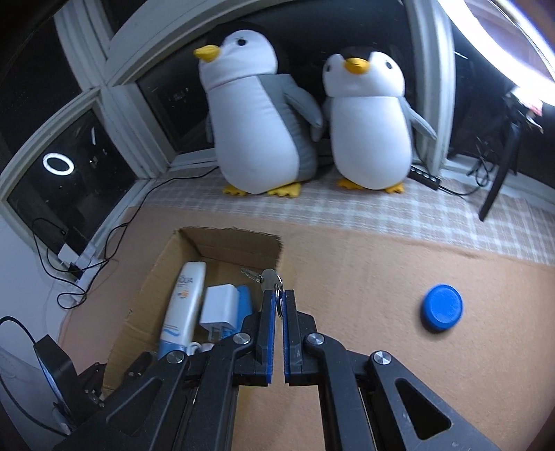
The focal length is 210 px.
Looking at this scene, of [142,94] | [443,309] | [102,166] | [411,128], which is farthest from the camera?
[102,166]

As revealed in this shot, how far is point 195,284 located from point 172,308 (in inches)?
1.68

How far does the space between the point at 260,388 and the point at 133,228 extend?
1.545 feet

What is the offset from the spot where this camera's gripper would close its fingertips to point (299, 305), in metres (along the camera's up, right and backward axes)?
(-0.035, 0.023, -0.102)

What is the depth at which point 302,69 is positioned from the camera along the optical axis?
0.277m

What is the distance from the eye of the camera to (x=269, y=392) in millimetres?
179

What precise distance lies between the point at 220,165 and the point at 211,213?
9.0cm

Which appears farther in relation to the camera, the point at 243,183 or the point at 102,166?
the point at 102,166

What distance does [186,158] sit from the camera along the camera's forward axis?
0.555 meters

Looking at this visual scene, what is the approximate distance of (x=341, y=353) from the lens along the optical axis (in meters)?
0.068

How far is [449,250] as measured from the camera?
0.210 meters

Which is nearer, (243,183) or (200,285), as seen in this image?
(200,285)

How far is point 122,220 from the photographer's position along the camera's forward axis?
487 mm

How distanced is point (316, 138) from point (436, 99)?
205mm

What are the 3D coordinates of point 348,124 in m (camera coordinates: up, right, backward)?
(0.151, 0.089, -0.236)

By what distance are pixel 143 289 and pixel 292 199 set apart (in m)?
0.259

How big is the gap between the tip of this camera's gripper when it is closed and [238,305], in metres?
0.115

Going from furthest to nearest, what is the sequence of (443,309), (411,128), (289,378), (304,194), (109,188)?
(109,188)
(304,194)
(411,128)
(443,309)
(289,378)

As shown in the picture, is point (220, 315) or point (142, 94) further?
point (142, 94)

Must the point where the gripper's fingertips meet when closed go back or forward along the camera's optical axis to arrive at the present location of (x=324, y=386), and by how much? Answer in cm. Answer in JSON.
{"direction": "back", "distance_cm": 7.2}

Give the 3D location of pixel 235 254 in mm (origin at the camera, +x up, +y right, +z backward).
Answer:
(-17, -56, -271)

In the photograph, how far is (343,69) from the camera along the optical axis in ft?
0.609

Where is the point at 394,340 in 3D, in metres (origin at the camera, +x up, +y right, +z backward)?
(-0.100, 0.116, -0.177)

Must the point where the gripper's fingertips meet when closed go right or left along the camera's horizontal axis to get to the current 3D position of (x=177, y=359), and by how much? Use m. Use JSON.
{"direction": "left", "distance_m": 0.038}

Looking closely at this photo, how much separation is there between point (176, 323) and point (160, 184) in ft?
1.474

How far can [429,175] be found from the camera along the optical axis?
0.281m

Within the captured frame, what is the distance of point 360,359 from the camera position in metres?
0.070
